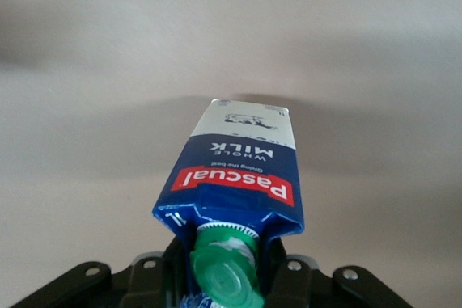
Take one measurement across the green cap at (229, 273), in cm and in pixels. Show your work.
Physical size ≈ 2.5 cm
Edges: (196, 278), (255, 270)
Size in pixels = √((255 - 196)² + (278 - 270)²) = 60 px
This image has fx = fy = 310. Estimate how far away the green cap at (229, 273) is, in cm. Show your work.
Distance = focal length · physical size / size in pixels = 310 · 2.5 / 60 = 12.9 cm
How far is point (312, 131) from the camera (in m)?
0.375
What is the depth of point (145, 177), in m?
0.397
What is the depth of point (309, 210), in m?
0.406
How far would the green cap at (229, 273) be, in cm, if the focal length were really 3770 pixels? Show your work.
Distance = focal length · physical size / size in pixels = 3770 · 2.5 / 60 = 157.1 cm
